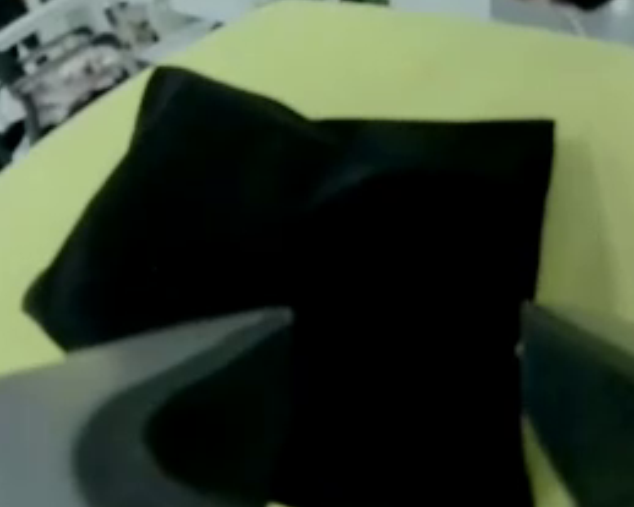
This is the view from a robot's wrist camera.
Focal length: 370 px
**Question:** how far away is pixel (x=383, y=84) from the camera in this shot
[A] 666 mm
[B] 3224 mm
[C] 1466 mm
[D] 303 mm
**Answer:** D

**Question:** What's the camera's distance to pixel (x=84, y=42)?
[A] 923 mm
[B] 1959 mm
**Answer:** A

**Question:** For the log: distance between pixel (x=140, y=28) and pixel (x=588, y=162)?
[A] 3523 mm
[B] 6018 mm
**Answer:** A

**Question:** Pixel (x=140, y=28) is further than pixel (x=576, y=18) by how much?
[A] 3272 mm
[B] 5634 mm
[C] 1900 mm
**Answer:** C

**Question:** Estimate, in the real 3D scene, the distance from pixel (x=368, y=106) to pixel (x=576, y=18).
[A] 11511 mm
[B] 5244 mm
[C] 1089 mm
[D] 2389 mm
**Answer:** C

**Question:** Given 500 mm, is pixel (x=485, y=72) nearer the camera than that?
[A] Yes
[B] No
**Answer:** A

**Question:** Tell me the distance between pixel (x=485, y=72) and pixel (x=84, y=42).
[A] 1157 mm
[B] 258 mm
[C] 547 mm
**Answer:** A

